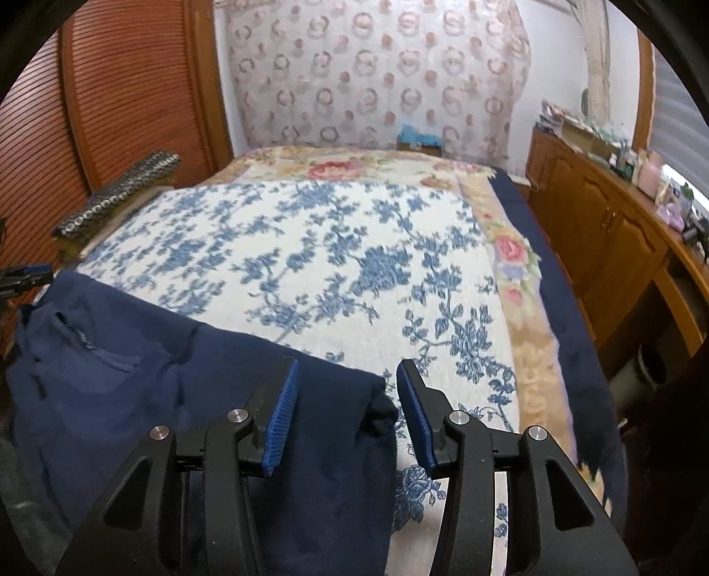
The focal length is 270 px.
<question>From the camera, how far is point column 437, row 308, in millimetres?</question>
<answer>201 millimeters.</answer>
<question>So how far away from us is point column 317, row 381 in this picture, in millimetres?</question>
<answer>130 millimeters.</answer>
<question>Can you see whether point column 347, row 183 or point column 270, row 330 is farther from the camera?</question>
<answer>Point column 347, row 183.</answer>
